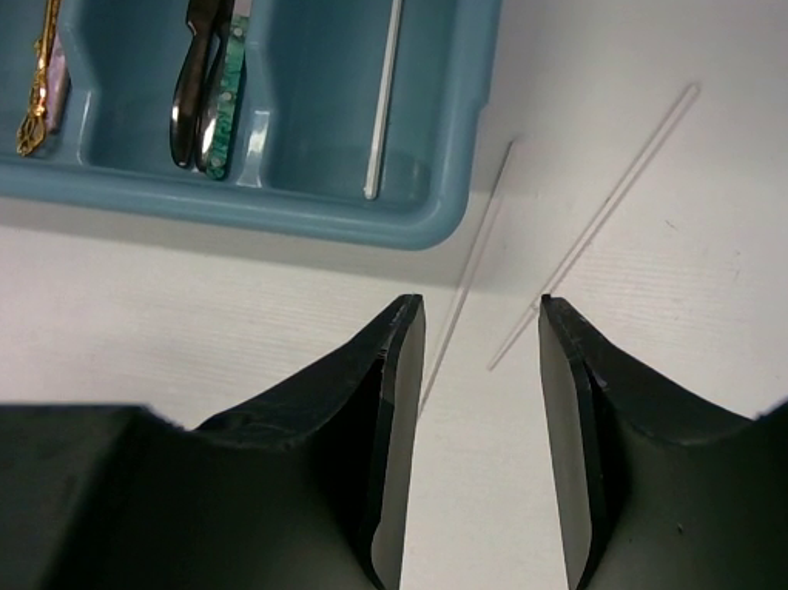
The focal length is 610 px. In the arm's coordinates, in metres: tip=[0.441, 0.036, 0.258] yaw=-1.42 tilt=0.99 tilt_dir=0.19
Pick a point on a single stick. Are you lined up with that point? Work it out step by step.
Single stick: at (390, 36)
Spot straight below the gripper: (511, 305)
Offset right in the picture ≈ -0.079 m
Offset up in the picture ≈ 0.184 m
Picture right, in the arm's axes = (cos(yaw), sin(yaw)) = (cos(-1.42), sin(-1.42)) = (0.150, -0.989)
Picture up, in the arm's axes = (-sin(yaw), cos(yaw)) = (0.989, 0.150)
Move = offset right × picture right + offset up × picture up = -0.079 × (0.150, -0.989) + 0.184 × (0.989, 0.150) = (0.170, 0.106) m
Target = tip + move = (0.441, 0.036) + (0.170, 0.106) = (0.611, 0.142) m
Length of the move = √(0.170² + 0.106²) = 0.200 m
Lined up (within 0.02 m)? 0.200 ≥ 0.02, so no
